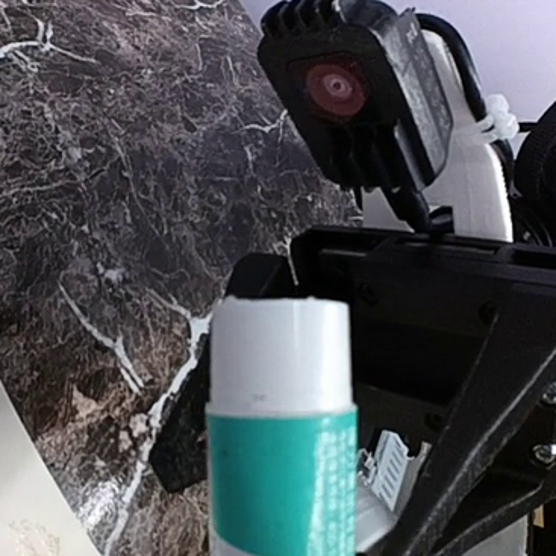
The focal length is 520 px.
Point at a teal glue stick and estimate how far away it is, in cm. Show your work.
Pixel: (281, 414)
Endpoints: (209, 481), (355, 481)
Size in pixels = 355 − 209 = 146 px
True size ≈ 2.1 cm
Depth = focal length × true size ÷ size in pixels = 520 × 2.1 ÷ 146 = 7.5 cm
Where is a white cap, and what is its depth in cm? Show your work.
Pixel: (278, 352)
Endpoints: (210, 356), (348, 359)
Size in pixels = √((348 − 210)² + (359 − 356)²) = 138 px
True size ≈ 2.0 cm
Depth = focal length × true size ÷ size in pixels = 520 × 2.0 ÷ 138 = 7.5 cm
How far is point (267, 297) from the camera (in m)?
0.16
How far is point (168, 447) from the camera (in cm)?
13.7
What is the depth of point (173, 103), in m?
0.40
